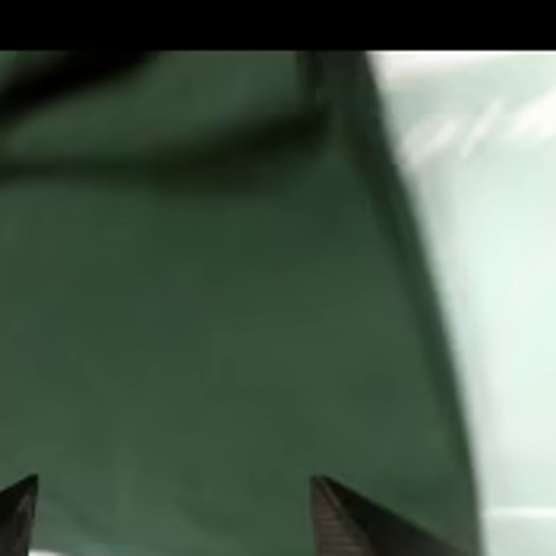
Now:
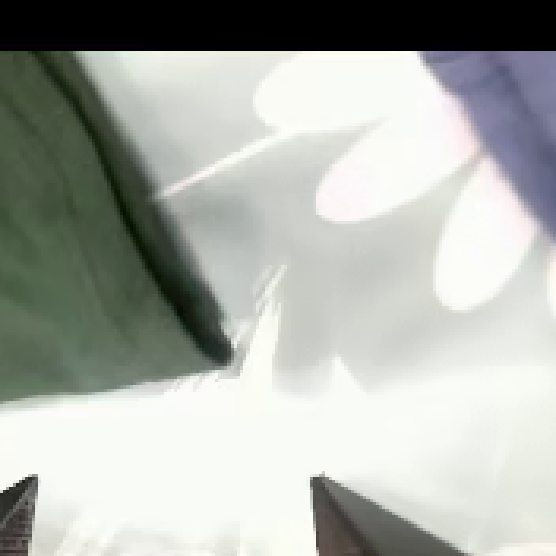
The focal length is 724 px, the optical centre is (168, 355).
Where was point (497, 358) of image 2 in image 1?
out of view
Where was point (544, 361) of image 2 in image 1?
out of view
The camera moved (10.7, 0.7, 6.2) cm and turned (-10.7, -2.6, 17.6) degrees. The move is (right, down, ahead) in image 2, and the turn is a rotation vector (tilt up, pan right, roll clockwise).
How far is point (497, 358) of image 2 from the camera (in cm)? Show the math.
In image 1: out of view, so can't triangulate
Depth ≈ 15.7 cm
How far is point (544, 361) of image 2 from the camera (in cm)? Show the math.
In image 1: out of view, so can't triangulate
Depth ≈ 15.2 cm
